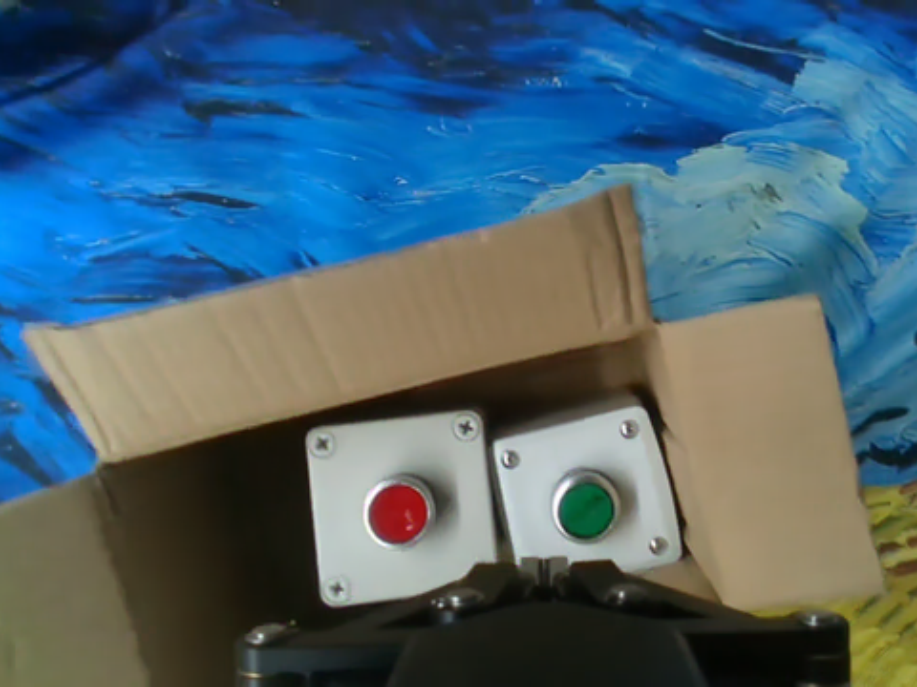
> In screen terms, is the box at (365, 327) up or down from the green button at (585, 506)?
Up
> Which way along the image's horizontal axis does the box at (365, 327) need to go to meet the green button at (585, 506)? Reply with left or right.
Right
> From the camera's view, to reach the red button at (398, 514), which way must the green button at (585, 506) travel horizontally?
Left
